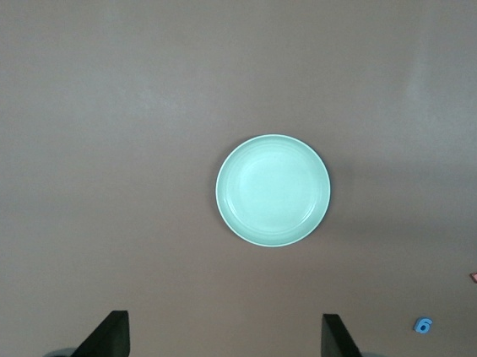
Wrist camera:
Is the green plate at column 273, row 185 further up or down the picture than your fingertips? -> up
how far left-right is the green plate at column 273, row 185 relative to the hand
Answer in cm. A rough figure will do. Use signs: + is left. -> -6
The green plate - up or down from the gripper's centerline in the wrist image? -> up
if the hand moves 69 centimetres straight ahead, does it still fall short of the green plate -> no
